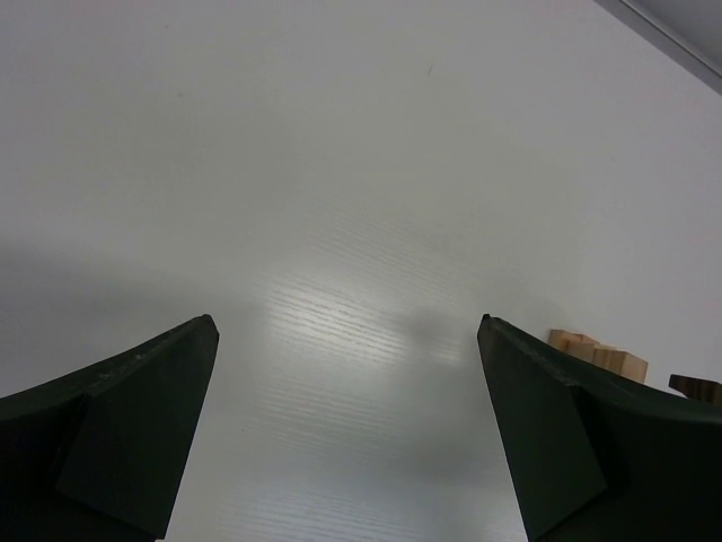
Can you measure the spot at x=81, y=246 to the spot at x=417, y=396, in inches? 10.7 in.
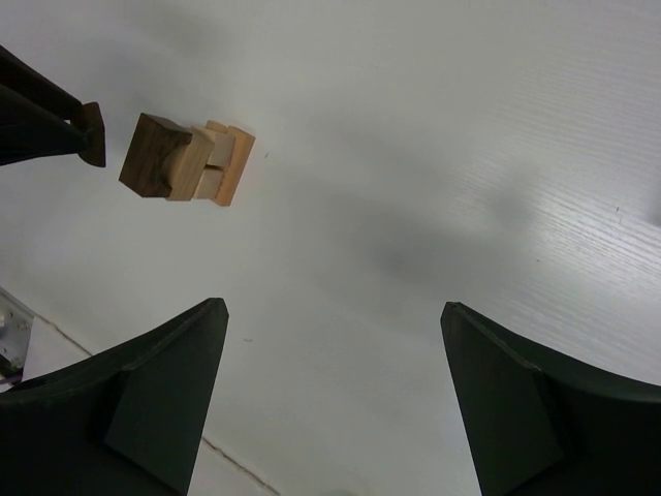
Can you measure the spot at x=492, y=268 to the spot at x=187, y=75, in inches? 13.8 in.
